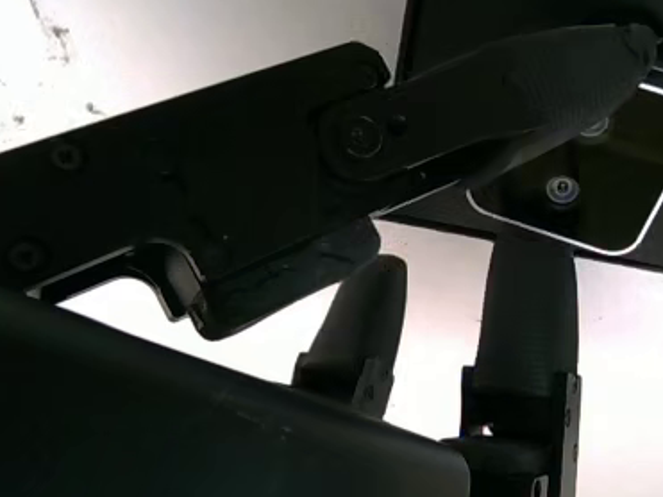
depth reading for pixel (x=147, y=181) ... 0.081 m
pixel (x=372, y=16) z-depth ... 0.192 m
pixel (x=31, y=131) z-depth ... 0.263 m
